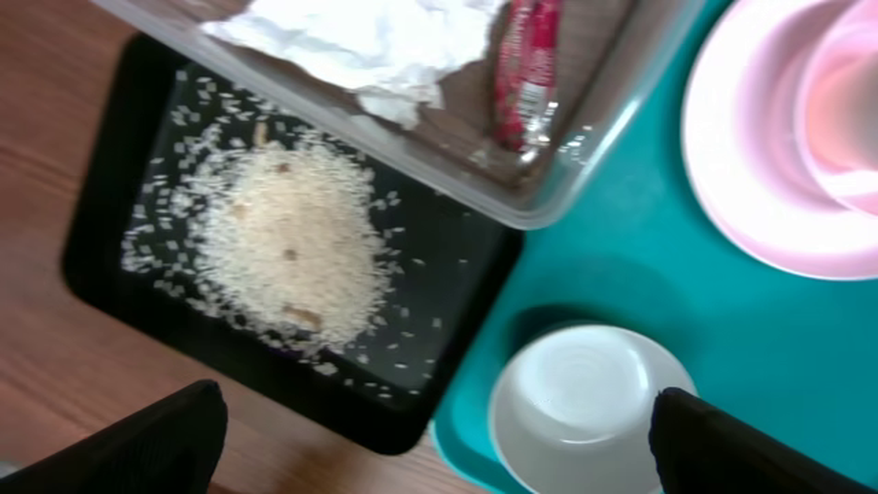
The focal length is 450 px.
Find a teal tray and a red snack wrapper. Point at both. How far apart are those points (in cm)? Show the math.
Teal tray: at (770, 331), depth ≈ 29.3 cm
Red snack wrapper: at (528, 45), depth ≈ 24.4 cm
Offset across the image ≈ 23.8 cm
Depth offset = 29.3 - 24.4 = 4.9 cm
Straight-line distance = sqrt(offset across the image^2 + depth offset^2) = sqrt(23.8^2 + 4.9^2) = 24.3 cm
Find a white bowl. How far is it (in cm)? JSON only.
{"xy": [580, 383], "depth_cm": 30.8}
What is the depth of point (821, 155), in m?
0.26
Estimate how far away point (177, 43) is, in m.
0.22
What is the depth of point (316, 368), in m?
0.33
